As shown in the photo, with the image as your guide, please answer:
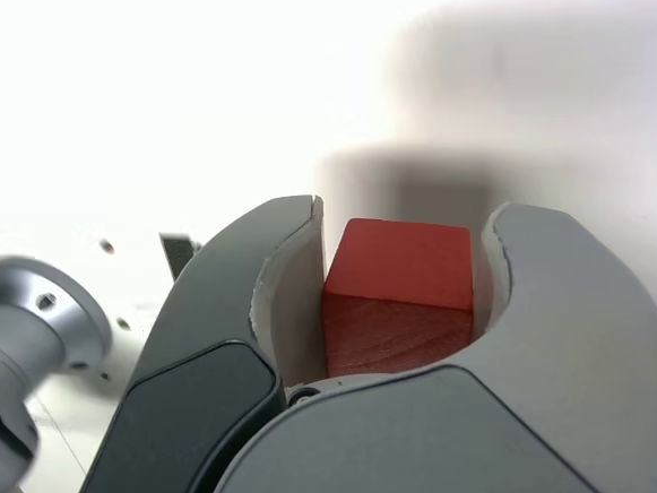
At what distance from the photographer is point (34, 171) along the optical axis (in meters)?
0.256

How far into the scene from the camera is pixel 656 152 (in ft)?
0.620

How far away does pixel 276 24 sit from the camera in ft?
0.620

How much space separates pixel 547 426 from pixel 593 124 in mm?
175

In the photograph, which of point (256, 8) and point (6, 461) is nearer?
point (256, 8)

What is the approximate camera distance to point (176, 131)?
0.225 meters

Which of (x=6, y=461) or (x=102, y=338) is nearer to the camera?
(x=6, y=461)

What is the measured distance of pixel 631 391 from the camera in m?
0.057

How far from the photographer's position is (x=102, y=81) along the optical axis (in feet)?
0.714

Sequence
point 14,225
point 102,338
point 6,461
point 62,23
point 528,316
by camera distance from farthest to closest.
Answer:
point 102,338
point 14,225
point 6,461
point 62,23
point 528,316

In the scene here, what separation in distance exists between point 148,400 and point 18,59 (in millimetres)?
233

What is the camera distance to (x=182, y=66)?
206 mm

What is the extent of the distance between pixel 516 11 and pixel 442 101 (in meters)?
0.043

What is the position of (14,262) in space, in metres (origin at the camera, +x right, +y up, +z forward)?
(-0.212, -0.011, 0.292)

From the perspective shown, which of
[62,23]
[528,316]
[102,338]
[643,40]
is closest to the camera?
[528,316]

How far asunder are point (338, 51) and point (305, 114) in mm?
32

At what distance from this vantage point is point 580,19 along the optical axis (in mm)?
168

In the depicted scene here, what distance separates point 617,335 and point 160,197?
23.4 centimetres

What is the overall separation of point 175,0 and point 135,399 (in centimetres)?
18.5

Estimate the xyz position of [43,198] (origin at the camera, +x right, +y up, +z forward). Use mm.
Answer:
(-175, 29, 265)

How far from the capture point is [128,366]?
34.0 centimetres

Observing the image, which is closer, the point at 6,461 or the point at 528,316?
the point at 528,316

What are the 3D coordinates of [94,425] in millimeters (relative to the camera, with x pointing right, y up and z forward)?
(-214, -164, 398)
